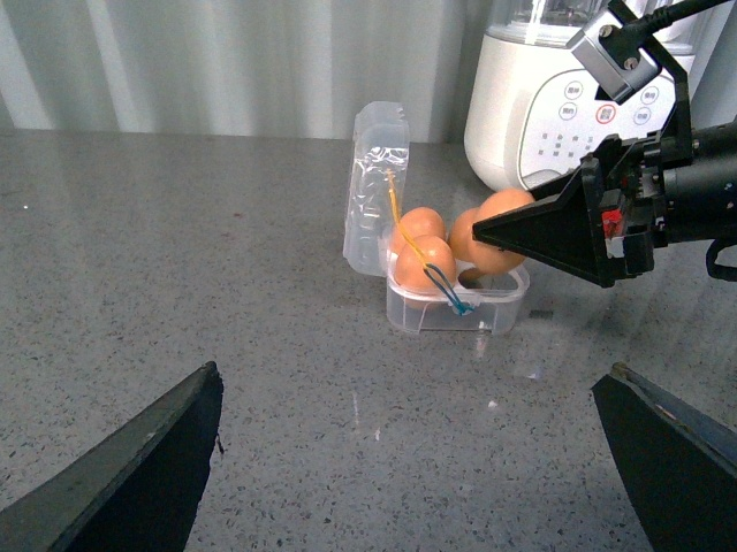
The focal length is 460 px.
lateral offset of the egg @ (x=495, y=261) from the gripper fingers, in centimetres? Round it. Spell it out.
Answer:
eight centimetres to the right
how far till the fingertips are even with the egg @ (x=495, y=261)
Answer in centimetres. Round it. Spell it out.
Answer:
nineteen centimetres
